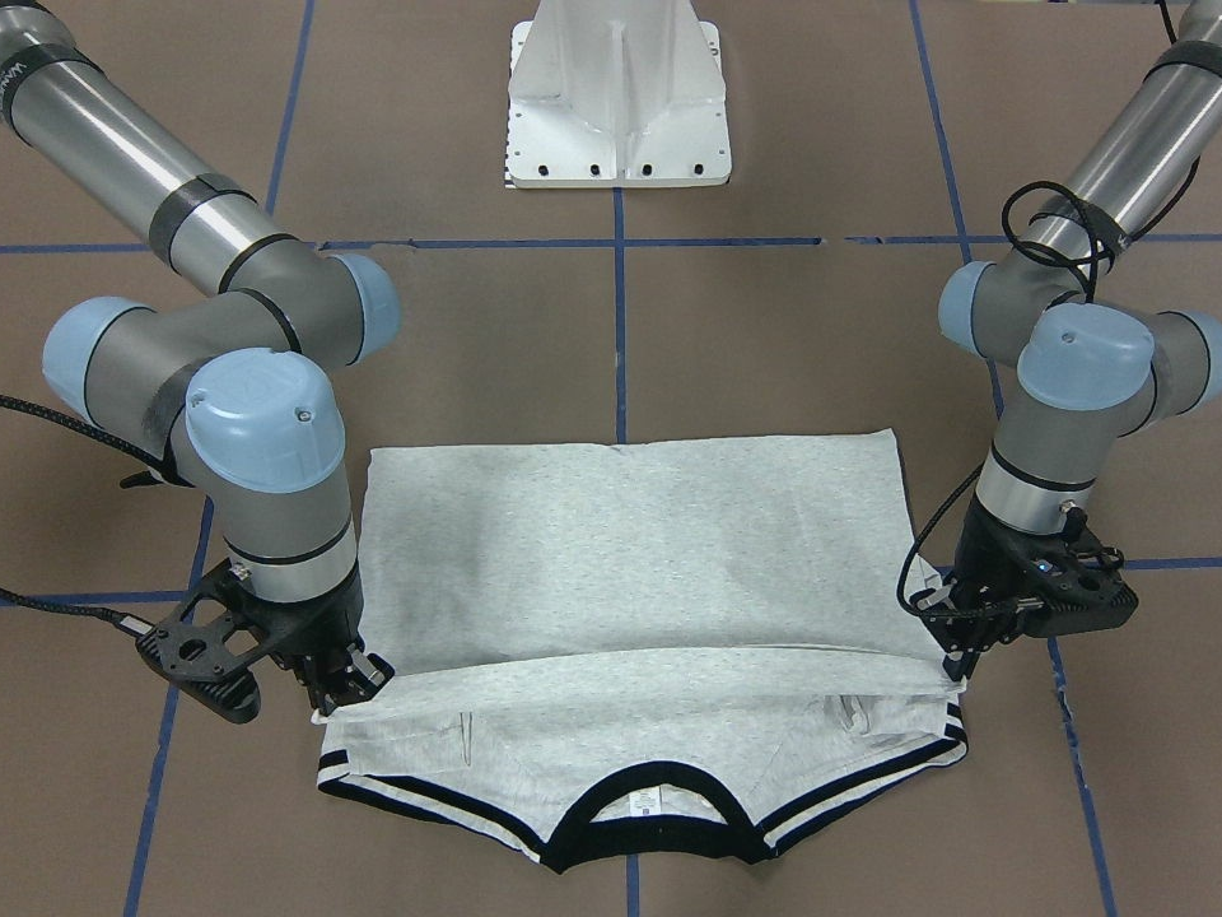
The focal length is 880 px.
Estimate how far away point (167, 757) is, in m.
0.75
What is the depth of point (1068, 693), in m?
0.81
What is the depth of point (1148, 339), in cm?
56.2
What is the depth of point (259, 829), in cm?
73.1
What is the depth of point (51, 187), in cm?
100.0
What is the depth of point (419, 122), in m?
1.06
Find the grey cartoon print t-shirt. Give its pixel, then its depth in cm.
(696, 652), 76.2 cm
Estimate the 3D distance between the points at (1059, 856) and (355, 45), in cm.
119.4
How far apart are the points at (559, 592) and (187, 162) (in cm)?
45.5
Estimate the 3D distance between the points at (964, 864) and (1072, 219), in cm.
54.6
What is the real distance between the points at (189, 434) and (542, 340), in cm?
48.6
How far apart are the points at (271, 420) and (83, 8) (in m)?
1.02
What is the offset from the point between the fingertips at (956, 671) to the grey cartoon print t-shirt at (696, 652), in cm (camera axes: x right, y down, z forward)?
-22.6, -1.7, -0.3
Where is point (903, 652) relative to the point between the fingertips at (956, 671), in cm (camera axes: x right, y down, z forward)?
-4.3, -1.3, 1.6
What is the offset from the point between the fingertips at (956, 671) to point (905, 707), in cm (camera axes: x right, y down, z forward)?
-4.3, 3.3, 0.7
